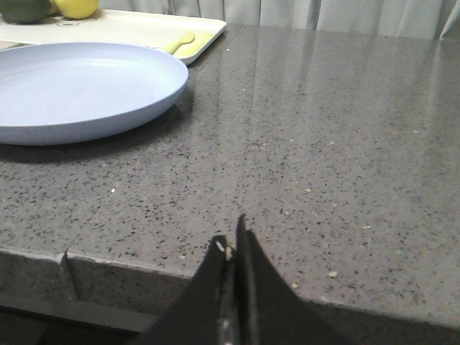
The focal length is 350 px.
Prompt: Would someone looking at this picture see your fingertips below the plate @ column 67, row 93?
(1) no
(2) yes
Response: (2) yes

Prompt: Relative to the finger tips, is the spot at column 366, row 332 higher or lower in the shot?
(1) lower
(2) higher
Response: (1) lower

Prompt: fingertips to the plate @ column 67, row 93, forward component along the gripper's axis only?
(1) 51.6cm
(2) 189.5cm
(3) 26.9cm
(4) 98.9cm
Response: (3) 26.9cm

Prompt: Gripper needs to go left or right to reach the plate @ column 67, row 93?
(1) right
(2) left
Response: (2) left

